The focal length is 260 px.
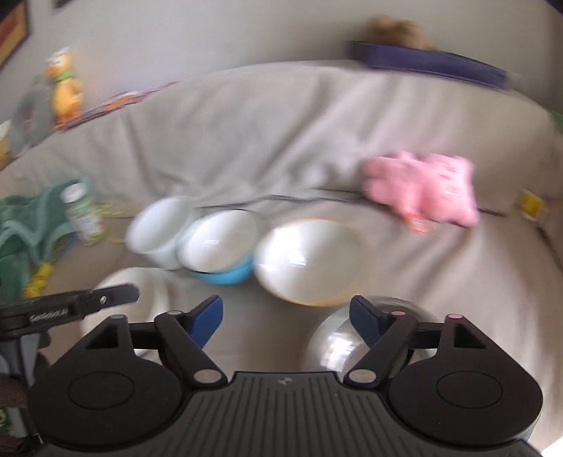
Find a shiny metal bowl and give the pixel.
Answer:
[338,341]

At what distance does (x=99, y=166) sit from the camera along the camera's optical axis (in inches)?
23.59

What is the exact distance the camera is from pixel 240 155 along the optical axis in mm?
558

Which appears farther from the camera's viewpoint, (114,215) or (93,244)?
(114,215)

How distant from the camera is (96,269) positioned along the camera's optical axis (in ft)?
1.685

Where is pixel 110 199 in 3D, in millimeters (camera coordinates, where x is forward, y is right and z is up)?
(677, -539, 116)

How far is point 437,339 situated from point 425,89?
544mm

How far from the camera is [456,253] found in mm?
404

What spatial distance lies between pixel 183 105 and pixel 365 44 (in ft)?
1.320

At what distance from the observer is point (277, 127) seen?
512 mm

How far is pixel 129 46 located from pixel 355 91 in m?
0.720

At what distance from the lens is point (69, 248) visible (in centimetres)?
55.6

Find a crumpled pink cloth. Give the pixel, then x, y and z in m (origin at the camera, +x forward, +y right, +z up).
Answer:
[422, 186], at (0.455, 0.268, 0.099)

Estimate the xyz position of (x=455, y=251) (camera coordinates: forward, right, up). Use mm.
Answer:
(407, 311, -27)

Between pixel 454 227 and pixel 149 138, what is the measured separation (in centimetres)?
72.1

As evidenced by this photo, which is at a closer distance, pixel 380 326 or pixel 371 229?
pixel 380 326

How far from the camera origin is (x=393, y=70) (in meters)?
0.411

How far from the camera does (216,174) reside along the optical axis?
595mm

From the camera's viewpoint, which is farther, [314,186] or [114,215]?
[114,215]
